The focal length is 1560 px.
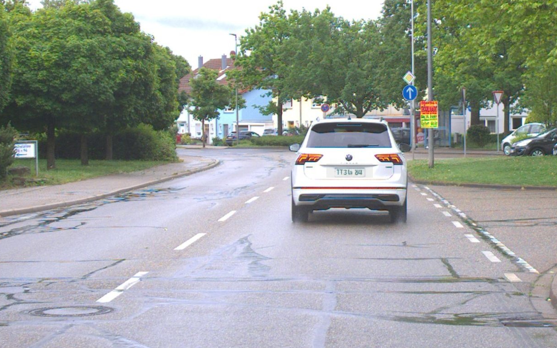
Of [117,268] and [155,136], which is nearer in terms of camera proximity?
[117,268]

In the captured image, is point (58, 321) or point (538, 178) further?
point (538, 178)

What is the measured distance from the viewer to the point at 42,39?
163 ft

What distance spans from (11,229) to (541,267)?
34.3ft

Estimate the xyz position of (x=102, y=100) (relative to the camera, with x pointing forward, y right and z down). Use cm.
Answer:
(5049, -565, -235)

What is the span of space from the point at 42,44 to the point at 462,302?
3771 centimetres

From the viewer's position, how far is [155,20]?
52.4 metres

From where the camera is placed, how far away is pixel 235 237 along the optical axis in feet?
69.4

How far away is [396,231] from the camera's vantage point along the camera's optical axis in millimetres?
22463

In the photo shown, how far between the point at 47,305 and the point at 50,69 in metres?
36.7

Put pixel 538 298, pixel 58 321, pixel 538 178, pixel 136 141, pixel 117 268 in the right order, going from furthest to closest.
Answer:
pixel 136 141, pixel 538 178, pixel 117 268, pixel 538 298, pixel 58 321

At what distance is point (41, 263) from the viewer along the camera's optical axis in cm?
1763

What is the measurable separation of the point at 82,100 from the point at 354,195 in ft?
92.9

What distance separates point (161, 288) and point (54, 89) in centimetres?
3598

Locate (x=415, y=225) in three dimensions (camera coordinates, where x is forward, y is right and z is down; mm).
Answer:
(23495, 2057, 767)

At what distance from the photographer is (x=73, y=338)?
1133 centimetres

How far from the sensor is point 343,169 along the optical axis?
23167mm

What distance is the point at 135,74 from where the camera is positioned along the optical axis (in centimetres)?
5048

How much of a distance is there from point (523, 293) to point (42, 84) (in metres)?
37.1

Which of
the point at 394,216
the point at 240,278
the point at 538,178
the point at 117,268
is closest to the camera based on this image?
the point at 240,278

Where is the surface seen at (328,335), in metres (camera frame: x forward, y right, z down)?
(11.48, 0.37, 1.18)

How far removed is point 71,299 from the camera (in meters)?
13.9

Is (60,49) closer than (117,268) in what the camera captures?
No
